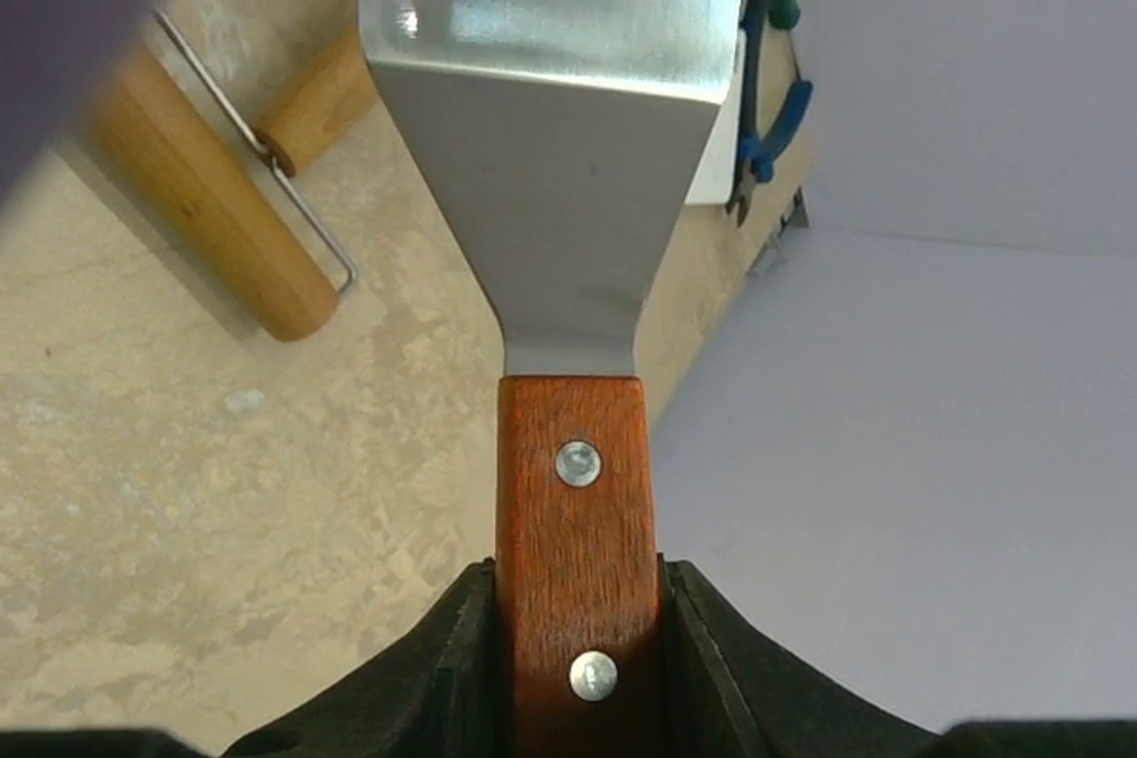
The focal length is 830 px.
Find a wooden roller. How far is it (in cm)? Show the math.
Position in the image: (157, 138)
Edge pixels: (113, 82), (312, 332)
Size in pixels = √((312 − 113)² + (332 − 82)²) = 320 px
True size ≈ 9.4 cm
Depth = focal length × true size ÷ size in pixels = 830 × 9.4 ÷ 320 = 24.4 cm
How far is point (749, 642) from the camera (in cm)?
11.2
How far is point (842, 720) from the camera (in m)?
0.089
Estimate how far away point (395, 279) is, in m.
0.357
